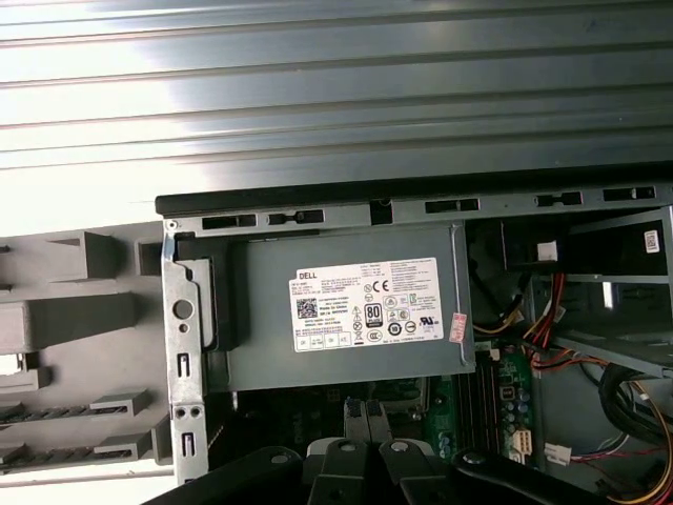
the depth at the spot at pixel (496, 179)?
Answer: 20.9 centimeters
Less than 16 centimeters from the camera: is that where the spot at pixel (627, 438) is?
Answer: No
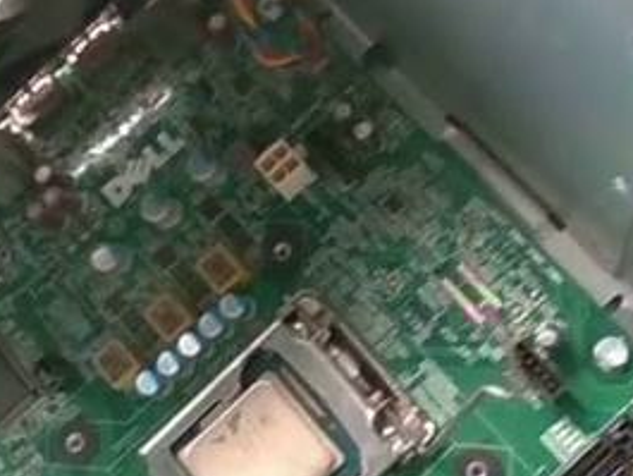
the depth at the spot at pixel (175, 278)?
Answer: 25.9 centimeters
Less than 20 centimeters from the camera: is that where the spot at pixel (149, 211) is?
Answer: No
